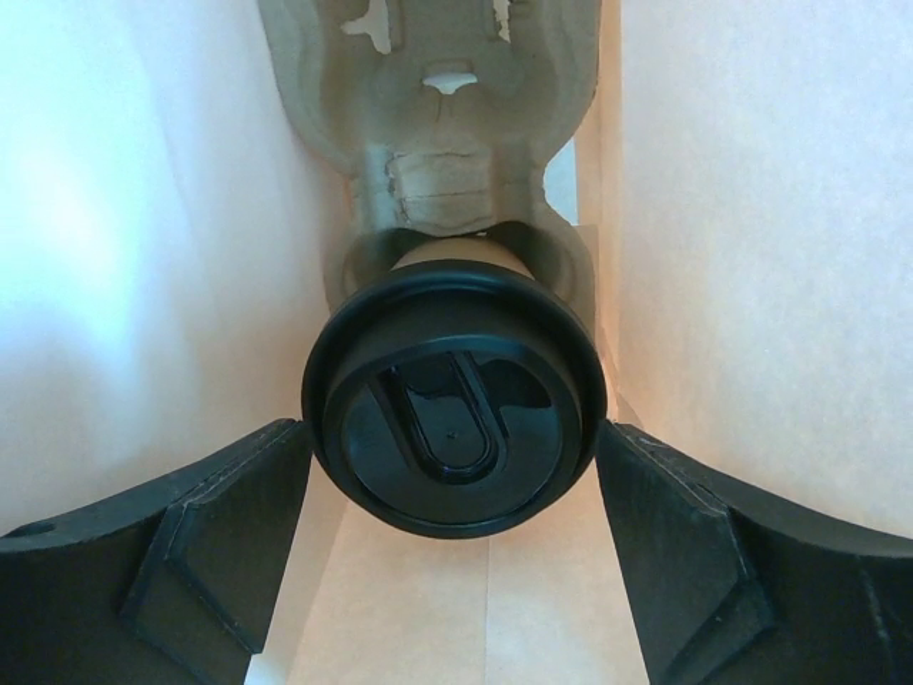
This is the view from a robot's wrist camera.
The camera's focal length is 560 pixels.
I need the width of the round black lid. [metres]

0.072 meters.

